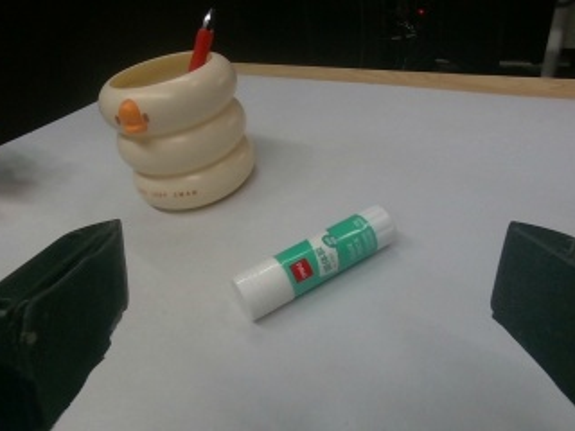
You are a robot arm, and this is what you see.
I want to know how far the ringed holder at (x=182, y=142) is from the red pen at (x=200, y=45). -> approximately 82 mm
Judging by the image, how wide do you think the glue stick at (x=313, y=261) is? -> approximately 25 mm
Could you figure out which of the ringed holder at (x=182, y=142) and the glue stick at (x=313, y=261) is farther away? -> the ringed holder
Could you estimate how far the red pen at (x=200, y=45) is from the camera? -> approximately 294 mm
